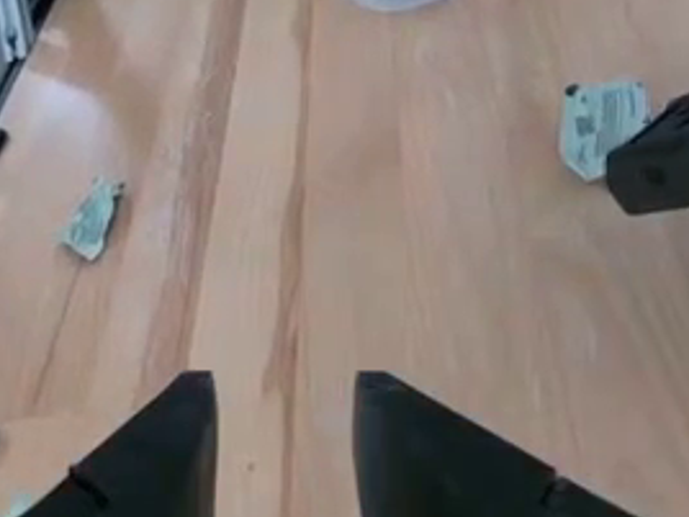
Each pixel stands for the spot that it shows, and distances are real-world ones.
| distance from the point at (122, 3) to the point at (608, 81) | 38 centimeters |
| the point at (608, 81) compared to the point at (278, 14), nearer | the point at (608, 81) |
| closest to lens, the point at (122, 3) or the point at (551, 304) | the point at (551, 304) |
